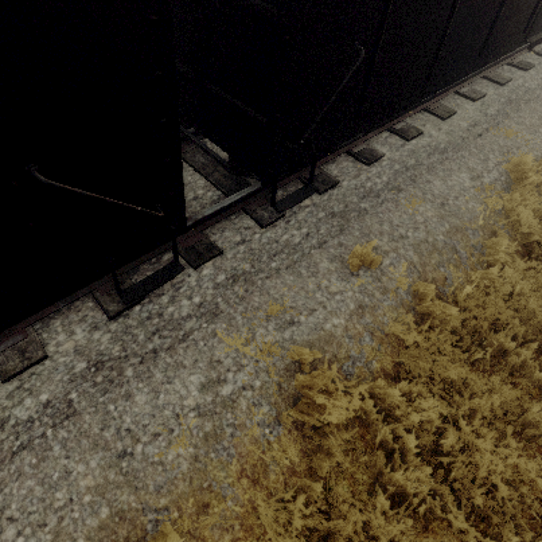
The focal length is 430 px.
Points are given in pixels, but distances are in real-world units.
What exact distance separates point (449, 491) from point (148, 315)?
3.11 meters

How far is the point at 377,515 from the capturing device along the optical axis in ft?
12.4

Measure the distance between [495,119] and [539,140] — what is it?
78 cm

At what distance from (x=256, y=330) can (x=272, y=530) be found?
5.52ft

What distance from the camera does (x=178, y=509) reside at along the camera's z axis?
12.4 ft

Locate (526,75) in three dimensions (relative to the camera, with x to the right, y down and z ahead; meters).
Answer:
(5.14, -3.99, 8.60)

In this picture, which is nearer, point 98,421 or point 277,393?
point 98,421

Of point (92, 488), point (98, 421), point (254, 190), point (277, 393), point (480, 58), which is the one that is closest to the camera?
point (92, 488)

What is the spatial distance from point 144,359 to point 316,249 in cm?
240

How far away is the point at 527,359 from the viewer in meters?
5.09

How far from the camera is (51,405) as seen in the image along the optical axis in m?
3.88

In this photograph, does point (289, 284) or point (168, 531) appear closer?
point (168, 531)

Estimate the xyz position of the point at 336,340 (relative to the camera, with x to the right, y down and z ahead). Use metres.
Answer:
(0.67, 0.70, 4.77)

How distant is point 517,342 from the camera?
5061 mm

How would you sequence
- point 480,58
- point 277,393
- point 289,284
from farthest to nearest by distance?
point 480,58 > point 289,284 > point 277,393

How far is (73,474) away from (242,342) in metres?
1.82

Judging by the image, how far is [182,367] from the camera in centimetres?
430

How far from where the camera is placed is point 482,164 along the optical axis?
6811mm

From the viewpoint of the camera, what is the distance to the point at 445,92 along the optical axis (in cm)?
772

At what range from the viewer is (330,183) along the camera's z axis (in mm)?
5891

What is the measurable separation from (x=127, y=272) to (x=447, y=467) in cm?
365

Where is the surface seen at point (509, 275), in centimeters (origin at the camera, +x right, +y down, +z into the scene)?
(302, 0, 580)
